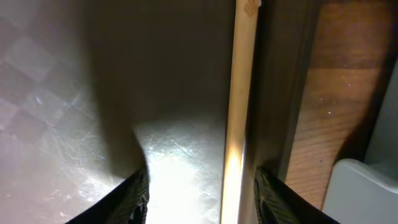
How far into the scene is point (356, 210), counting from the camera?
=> Maybe 10.9 cm.
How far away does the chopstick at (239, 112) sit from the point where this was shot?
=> 8.7 cm, roughly.
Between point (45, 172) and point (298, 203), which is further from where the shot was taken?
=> I'd go with point (45, 172).
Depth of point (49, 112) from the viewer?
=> Around 7.8 cm.
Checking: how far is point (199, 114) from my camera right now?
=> The camera is 8.9 cm from point (199, 114).
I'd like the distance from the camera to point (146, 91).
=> 8.1 cm or so.
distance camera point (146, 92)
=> About 8.1 cm.
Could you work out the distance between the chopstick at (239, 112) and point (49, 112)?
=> Around 7.6 cm, point to point.
